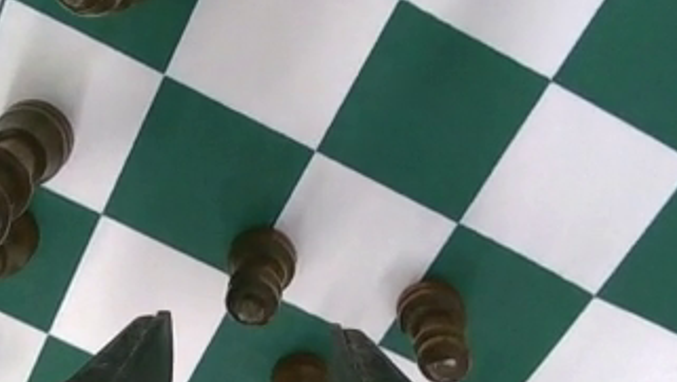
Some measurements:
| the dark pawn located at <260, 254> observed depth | 18.3 centimeters |
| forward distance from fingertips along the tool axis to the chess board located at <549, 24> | 6.1 centimeters |
